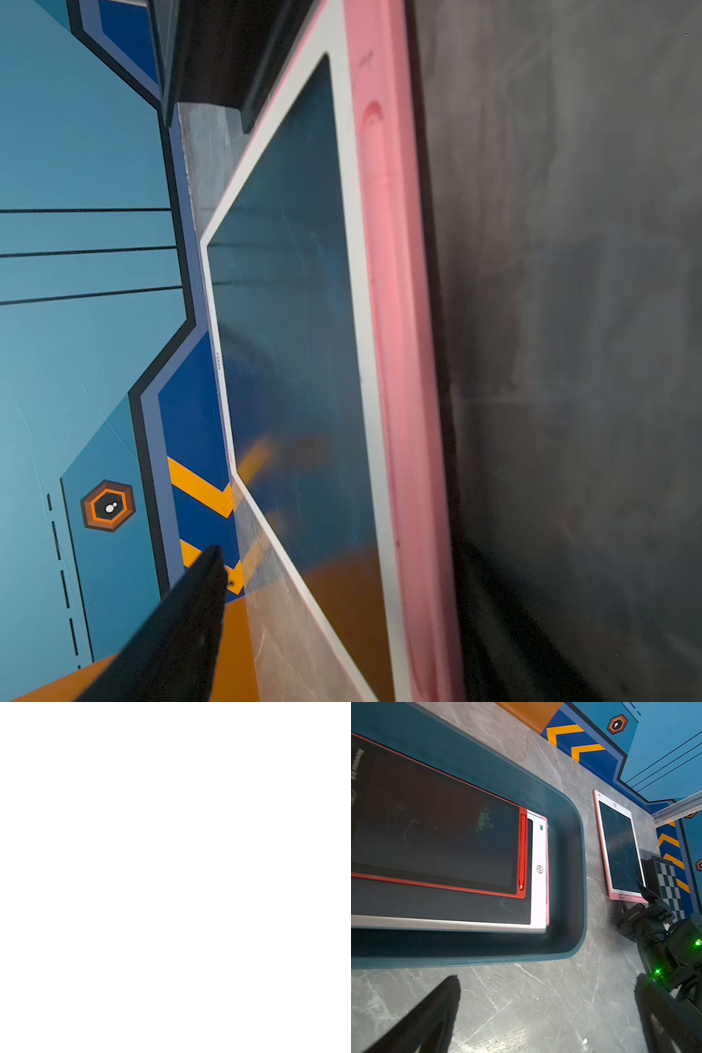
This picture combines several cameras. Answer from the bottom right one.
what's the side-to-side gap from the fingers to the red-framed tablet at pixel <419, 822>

Left: 15.2 centimetres

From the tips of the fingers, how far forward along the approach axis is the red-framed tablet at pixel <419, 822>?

About 17.2 centimetres

